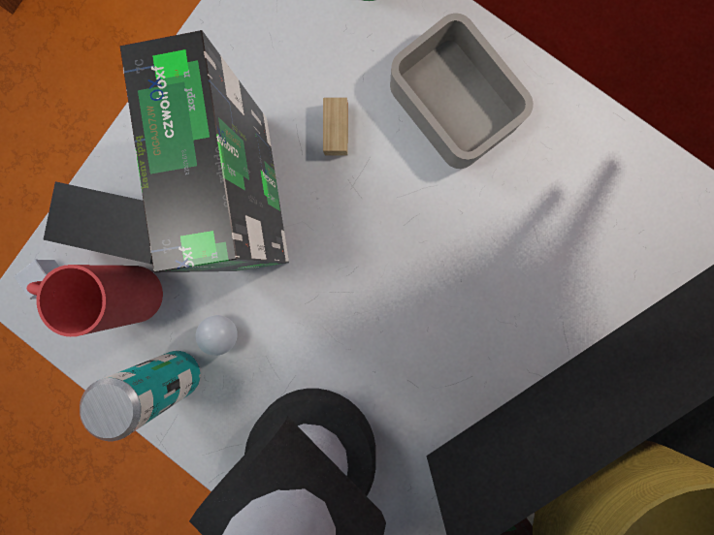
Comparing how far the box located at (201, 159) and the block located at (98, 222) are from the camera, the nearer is the box.
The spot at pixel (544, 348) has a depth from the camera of 48.0 cm.
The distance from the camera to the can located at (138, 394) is 37.0 cm.
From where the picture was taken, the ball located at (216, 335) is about 45.5 cm away.
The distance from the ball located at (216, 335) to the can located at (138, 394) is 10.1 cm.
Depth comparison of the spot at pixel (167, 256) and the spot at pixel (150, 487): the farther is the spot at pixel (150, 487).
